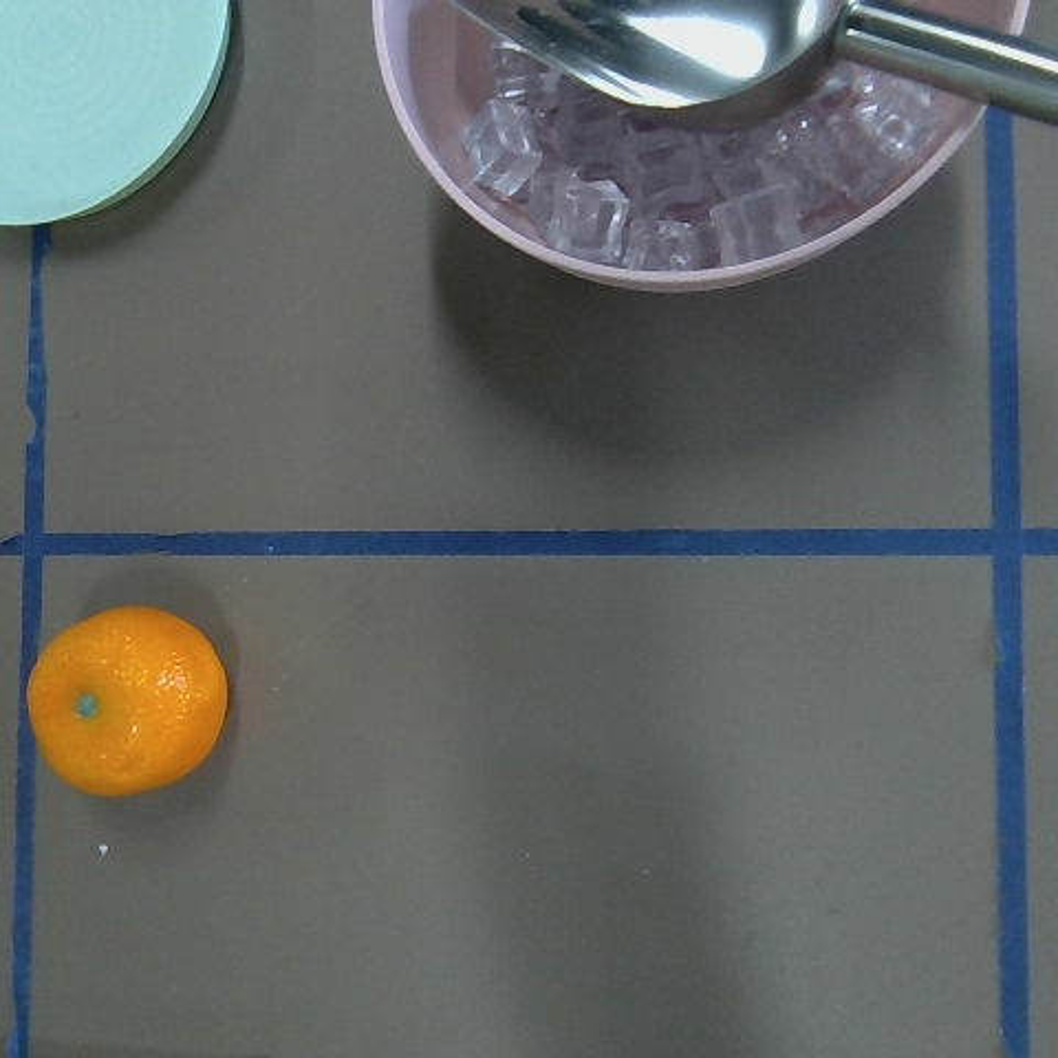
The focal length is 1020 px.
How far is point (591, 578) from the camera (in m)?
0.41
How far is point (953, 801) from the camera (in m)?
0.38
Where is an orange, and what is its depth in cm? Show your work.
Pixel: (128, 688)
Endpoints: (87, 619), (168, 783)
Span in pixels = √((168 − 87)² + (783 − 619)²) = 183 px
Real span ≈ 7.2 cm
Depth = focal length × real span / span in pixels = 1020 × 7.2 / 183 = 40.1 cm
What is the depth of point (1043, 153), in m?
0.38
